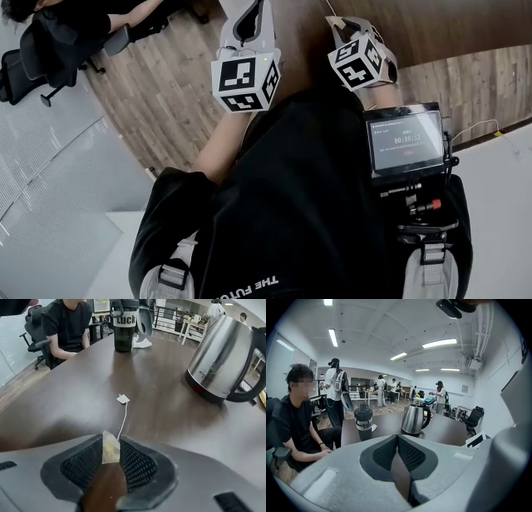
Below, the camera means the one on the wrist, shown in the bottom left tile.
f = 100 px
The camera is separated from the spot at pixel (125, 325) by 0.262 meters.
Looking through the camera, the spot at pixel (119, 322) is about 0.253 meters away.
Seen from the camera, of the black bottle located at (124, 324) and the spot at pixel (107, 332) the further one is the spot at pixel (107, 332).
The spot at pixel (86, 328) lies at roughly 0.610 meters from the camera.
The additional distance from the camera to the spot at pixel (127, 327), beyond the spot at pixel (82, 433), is 0.103 meters.
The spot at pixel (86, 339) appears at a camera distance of 0.679 meters.
